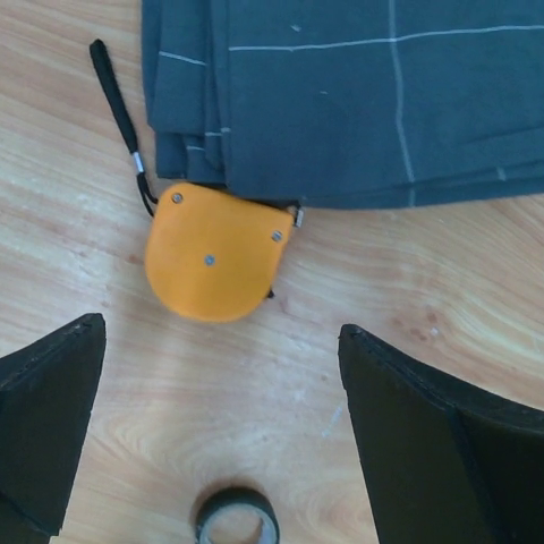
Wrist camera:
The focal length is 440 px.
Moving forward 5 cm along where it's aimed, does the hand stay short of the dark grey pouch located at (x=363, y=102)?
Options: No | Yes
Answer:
Yes
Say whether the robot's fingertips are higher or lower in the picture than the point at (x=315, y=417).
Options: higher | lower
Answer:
higher
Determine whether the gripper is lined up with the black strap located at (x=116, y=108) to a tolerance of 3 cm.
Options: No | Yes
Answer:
No
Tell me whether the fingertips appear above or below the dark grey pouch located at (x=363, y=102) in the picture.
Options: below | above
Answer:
below
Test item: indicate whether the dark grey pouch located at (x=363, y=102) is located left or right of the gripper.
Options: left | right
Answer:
right
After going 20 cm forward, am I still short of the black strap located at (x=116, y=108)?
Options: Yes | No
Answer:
No
